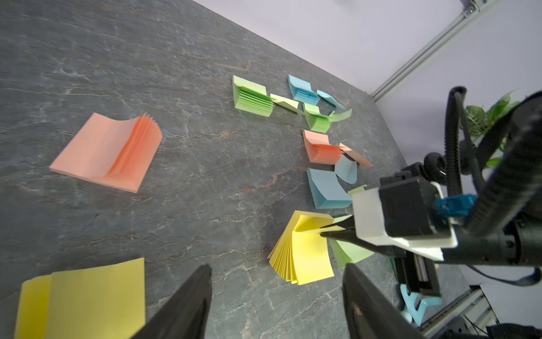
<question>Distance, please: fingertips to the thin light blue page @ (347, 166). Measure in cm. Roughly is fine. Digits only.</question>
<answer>43</answer>
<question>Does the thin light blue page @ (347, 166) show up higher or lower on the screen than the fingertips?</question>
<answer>higher</answer>
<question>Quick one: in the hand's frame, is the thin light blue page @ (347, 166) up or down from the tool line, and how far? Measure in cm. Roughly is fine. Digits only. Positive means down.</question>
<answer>12</answer>
